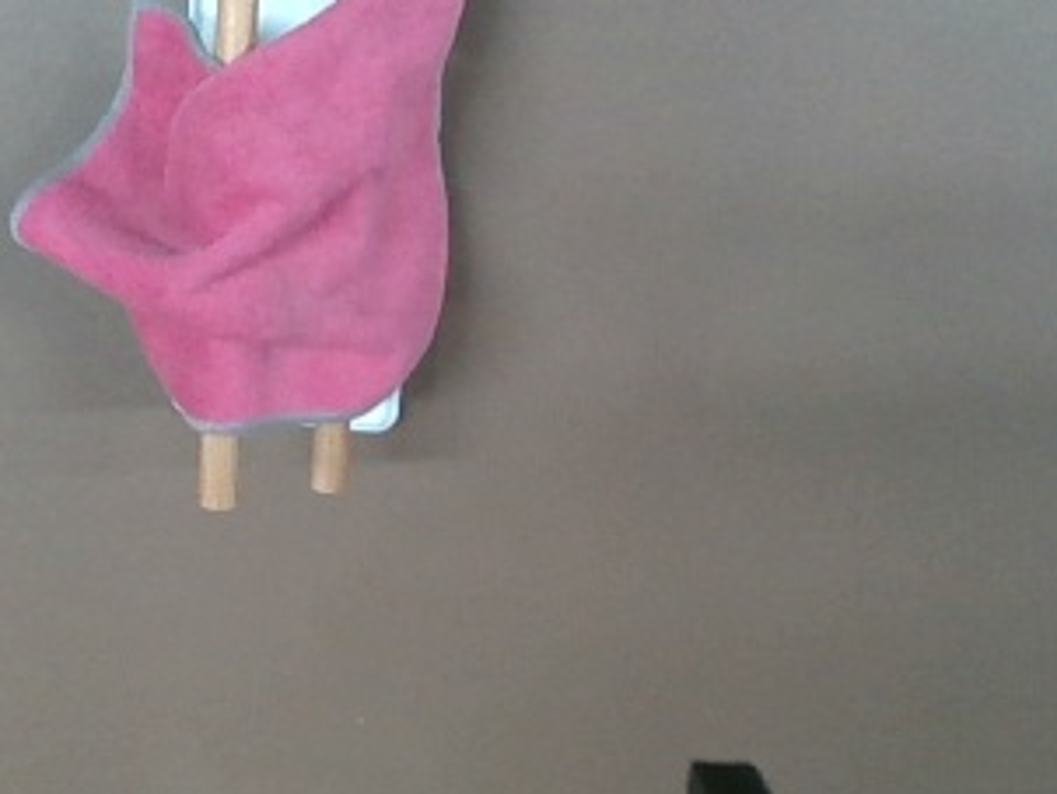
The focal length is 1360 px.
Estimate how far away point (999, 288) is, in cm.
61.5
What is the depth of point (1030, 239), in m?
0.61
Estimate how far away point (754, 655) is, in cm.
65.5
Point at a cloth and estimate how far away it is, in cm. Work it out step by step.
Location: (260, 204)
Endpoints: (64, 167), (445, 191)
Apparent size = √((445 − 64)² + (191 − 167)²) = 382 px
True size ≈ 15.6 cm
Distance from the camera = focal length × true size / apparent size = 1360 × 15.6 / 382 = 55.5 cm
